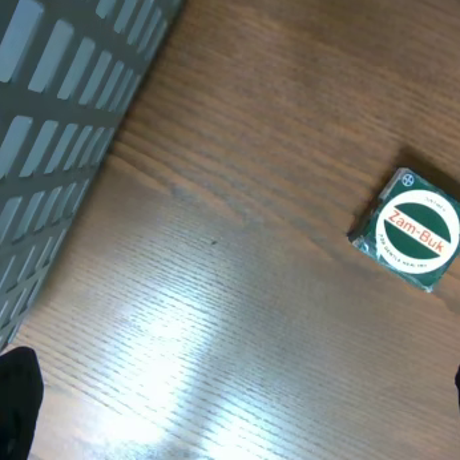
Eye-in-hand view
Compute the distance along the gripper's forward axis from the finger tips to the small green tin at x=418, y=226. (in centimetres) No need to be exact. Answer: 19 centimetres
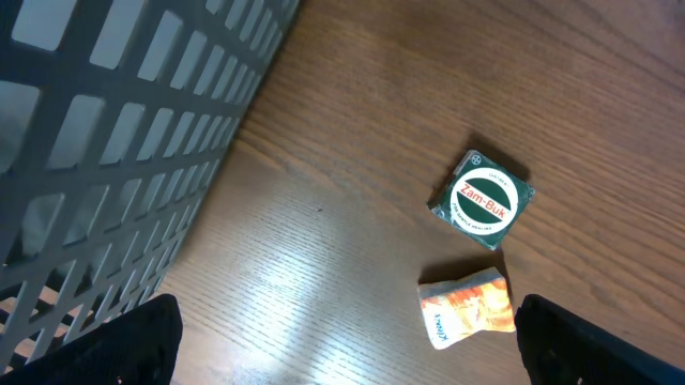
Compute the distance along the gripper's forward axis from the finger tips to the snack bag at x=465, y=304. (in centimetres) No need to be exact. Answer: 15 centimetres
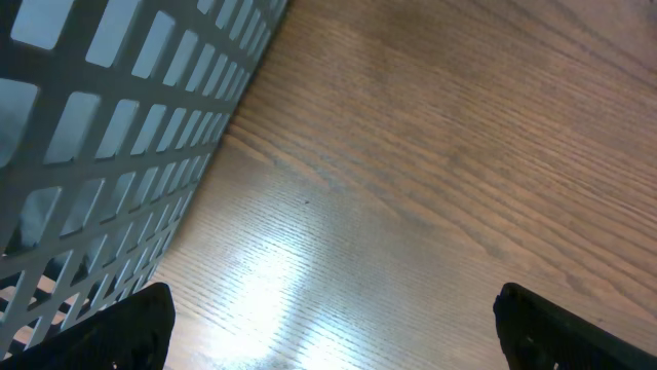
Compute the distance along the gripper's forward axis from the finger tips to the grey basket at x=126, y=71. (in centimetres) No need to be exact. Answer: 6 centimetres
